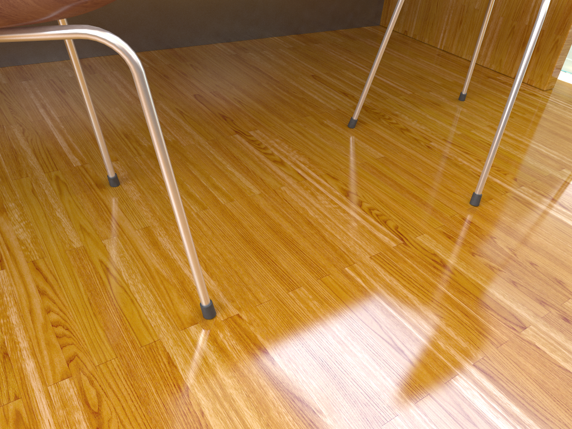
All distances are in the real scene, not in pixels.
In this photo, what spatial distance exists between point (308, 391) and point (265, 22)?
138cm

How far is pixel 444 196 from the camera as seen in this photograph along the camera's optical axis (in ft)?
3.13

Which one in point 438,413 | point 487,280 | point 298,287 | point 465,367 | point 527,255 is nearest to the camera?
point 438,413

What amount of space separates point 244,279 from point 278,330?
4.2 inches

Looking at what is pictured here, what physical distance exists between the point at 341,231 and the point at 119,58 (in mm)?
936

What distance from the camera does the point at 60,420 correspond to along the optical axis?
523 mm

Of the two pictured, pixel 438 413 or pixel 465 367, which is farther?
pixel 465 367

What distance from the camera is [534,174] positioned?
106 cm

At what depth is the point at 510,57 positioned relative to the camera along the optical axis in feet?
5.11

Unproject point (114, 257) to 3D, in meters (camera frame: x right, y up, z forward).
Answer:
(-0.25, -0.06, 0.73)

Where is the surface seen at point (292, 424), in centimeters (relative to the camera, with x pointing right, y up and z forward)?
(1, -23, 54)

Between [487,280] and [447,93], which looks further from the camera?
[447,93]

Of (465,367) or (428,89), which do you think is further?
(428,89)

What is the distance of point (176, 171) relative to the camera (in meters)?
0.95

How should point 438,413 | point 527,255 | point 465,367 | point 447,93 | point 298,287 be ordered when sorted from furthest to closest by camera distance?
point 447,93 → point 527,255 → point 298,287 → point 465,367 → point 438,413

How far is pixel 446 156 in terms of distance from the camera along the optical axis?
3.58 ft

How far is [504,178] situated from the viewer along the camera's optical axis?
1.03 meters

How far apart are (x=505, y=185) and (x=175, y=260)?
68cm

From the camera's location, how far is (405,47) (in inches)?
68.8

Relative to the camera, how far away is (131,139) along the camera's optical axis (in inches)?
40.5

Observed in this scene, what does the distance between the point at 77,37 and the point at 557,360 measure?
0.68m

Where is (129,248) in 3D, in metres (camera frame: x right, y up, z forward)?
(-0.24, -0.05, 0.75)

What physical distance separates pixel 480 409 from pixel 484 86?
1.16 m
